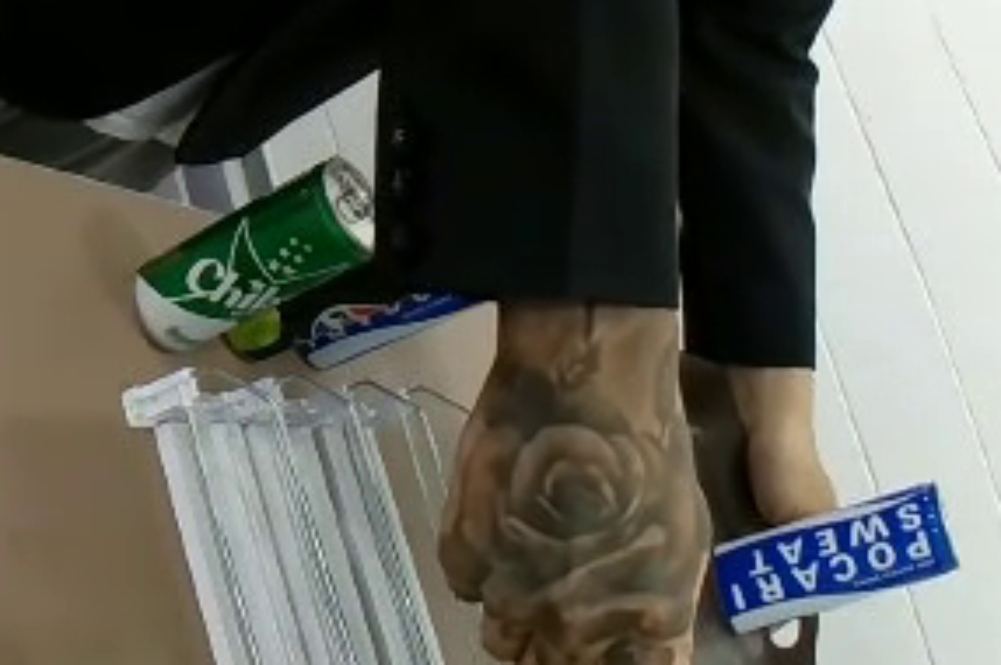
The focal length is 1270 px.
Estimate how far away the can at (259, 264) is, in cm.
60.9
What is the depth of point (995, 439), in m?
1.98
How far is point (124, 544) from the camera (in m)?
0.56
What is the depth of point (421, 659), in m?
0.75
